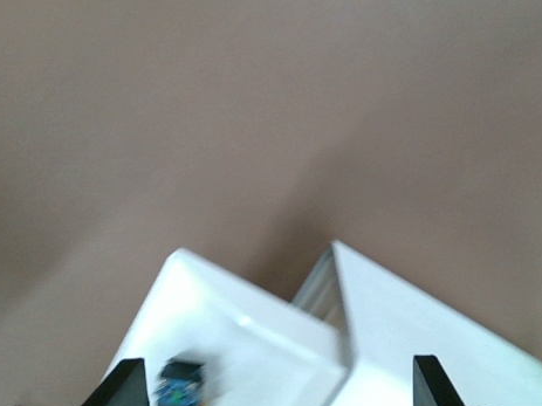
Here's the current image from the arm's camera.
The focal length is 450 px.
I'd like the distance from the camera to the surface at (x=19, y=231). Measure in millimetres. Reply in plain English.
614 millimetres.

What's the depth of the surface at (x=251, y=336) in this frame? Measure in millimetres. Reply in plain English.
Somewhere near 383 millimetres.

Could you estimate how far the surface at (x=1, y=88) is from the camera? Measure in millimetres. Reply in plain English.
568 millimetres from the camera.

Between the surface at (x=175, y=391) and the surface at (x=286, y=226), which is at greater depth? Reply in plain English.
The surface at (x=286, y=226) is the farther one.

How far away from the viewer does the surface at (x=499, y=206) sit? Measure in millimetres. Reply in plain English.
Estimated at 561 millimetres.

Estimate the distance from the camera to the surface at (x=179, y=171). Measure in millimetres. Reply in plain English.
Estimated at 577 millimetres.

